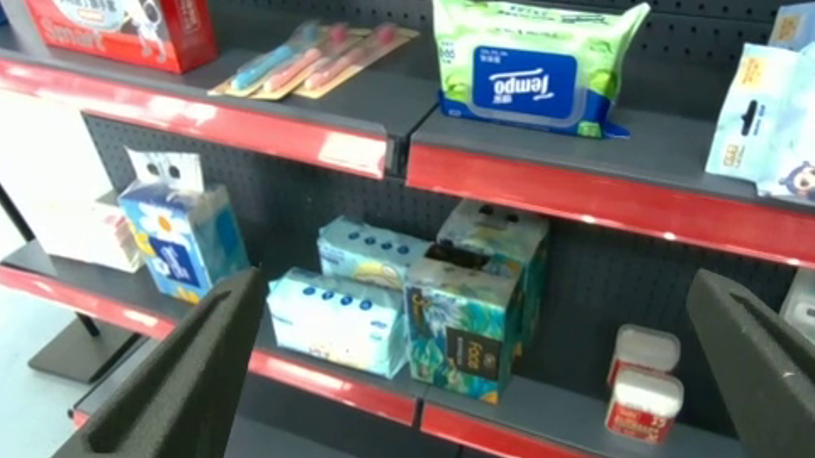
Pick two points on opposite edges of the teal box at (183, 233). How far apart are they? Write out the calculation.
Physical size: about 14.8 cm
Edges: (143, 252), (231, 212)
Apparent size = sqrt((231 - 143)^2 + (252 - 212)^2) = 97 px
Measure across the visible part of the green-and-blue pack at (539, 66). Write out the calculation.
Physical size: about 16.5 cm
Edges: (439, 63), (621, 70)
Apparent size = sqrt((621 - 439)^2 + (70 - 63)^2) = 182 px
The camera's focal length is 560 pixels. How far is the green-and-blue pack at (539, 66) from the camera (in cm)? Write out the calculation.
Depth = focal length * physical size / apparent size = 560 * 16.5 / 182 = 50.8 cm
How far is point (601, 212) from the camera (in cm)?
47.9
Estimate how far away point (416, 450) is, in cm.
110.3
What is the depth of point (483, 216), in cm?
77.2
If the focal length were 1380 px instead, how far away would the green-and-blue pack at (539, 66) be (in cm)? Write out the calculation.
Depth = focal length * physical size / apparent size = 1380 * 16.5 / 182 = 125.1 cm
